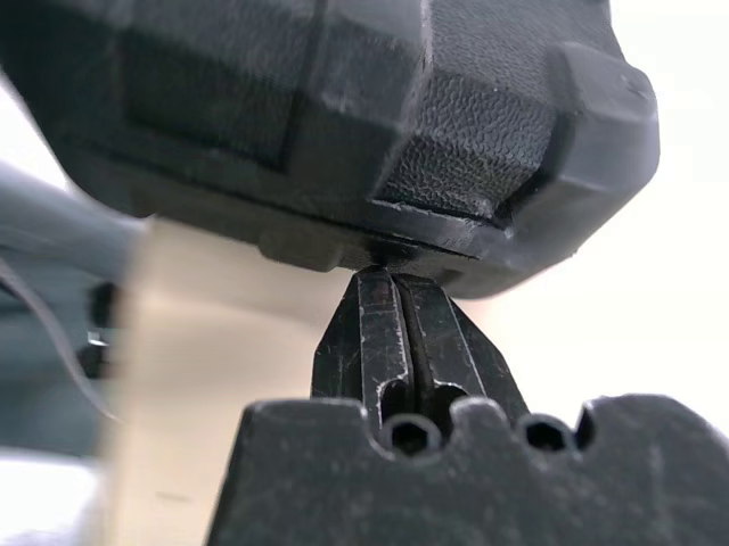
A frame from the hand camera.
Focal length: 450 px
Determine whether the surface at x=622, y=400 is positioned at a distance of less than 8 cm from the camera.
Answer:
Yes
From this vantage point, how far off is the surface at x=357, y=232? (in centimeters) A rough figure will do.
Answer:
Around 9 cm
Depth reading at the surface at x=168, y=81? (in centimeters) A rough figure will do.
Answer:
Around 7 cm
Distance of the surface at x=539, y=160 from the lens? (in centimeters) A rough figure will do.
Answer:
Around 7 cm
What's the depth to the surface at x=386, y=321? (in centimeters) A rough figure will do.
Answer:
Around 7 cm
